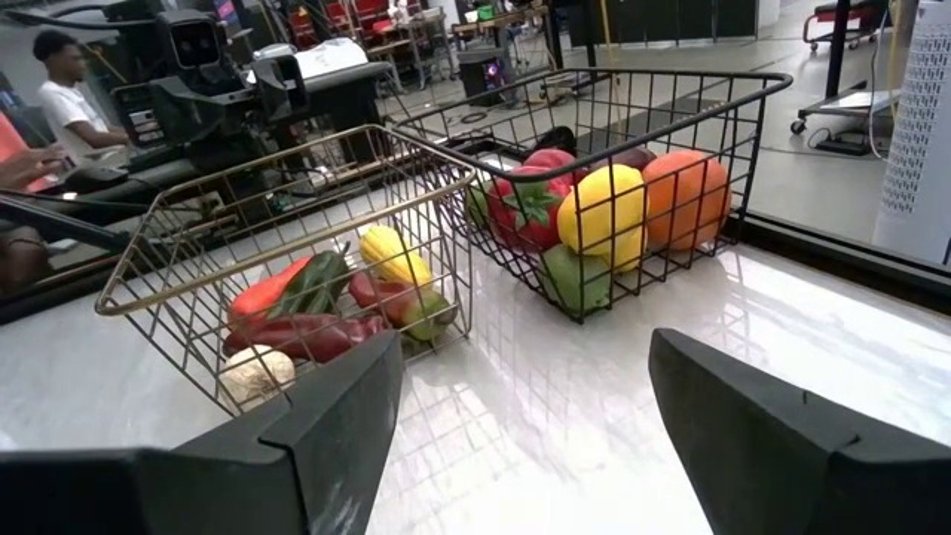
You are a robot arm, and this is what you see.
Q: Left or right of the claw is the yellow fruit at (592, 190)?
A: right
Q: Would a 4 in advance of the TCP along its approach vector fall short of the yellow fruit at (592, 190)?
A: yep
